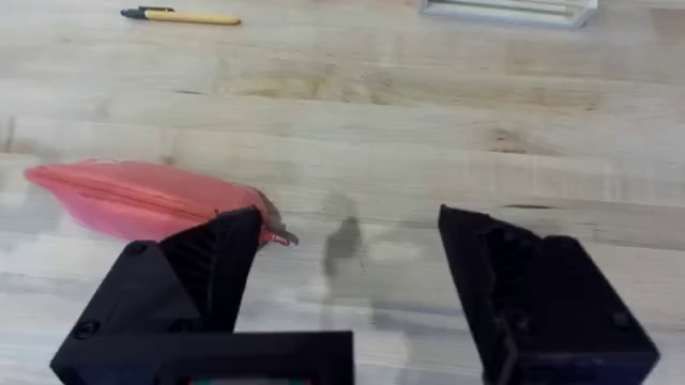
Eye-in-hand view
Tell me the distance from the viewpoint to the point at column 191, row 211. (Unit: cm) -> 35.4 cm
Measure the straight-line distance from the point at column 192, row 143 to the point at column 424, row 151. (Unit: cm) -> 26.6 cm
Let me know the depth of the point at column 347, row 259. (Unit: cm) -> 42.5 cm
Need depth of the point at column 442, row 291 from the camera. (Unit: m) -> 0.414 m
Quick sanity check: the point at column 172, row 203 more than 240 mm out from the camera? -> yes
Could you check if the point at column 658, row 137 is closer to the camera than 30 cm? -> no
